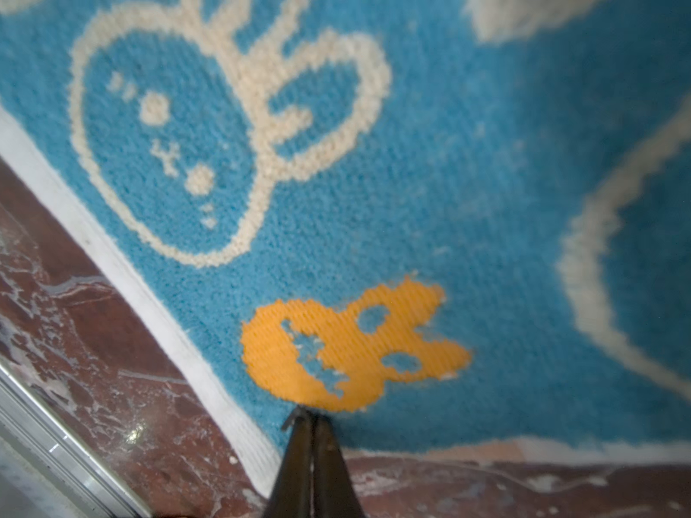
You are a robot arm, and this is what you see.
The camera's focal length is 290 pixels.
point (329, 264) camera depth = 2.5 inches.
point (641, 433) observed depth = 2.7 inches.
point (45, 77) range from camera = 2.2 inches.
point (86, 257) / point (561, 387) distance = 5.2 inches.
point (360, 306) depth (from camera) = 2.6 inches.
